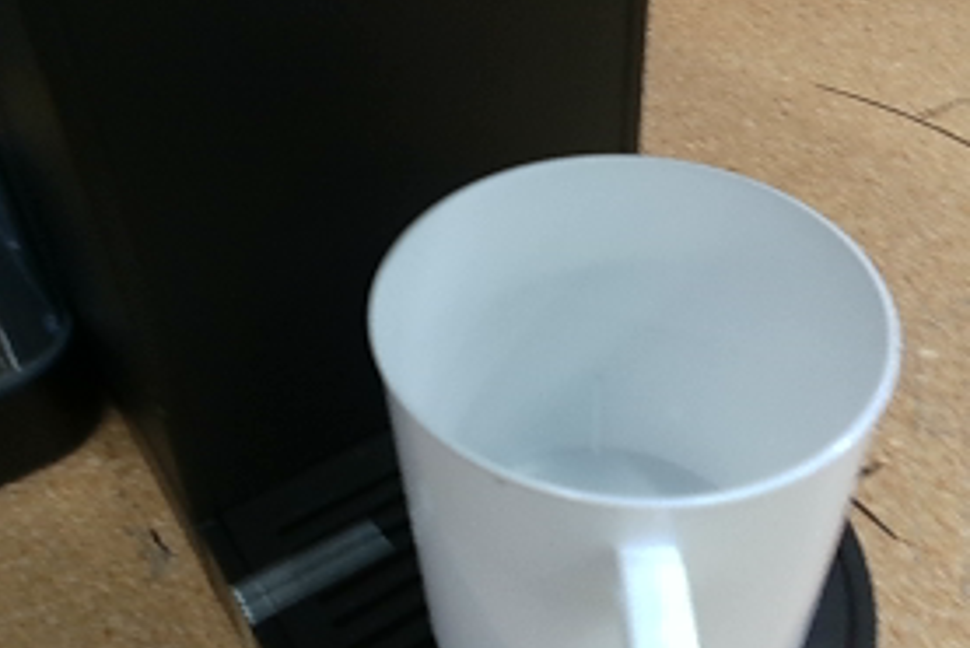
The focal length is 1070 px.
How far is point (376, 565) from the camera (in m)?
0.218
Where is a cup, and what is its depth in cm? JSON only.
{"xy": [639, 355], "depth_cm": 19.8}
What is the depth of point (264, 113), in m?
0.182
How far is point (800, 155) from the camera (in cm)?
36.6
